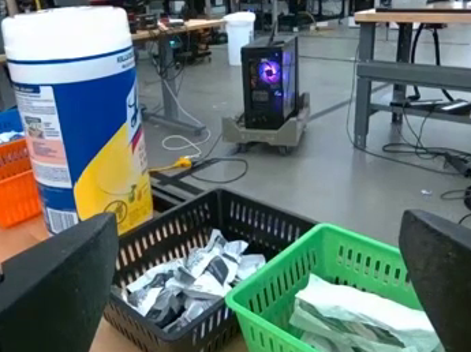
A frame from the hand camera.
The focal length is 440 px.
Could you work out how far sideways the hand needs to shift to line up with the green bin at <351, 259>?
From here, 3.4 inches right.
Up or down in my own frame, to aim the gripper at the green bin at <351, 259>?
It's down in the gripper's frame.
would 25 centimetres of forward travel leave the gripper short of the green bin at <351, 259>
no
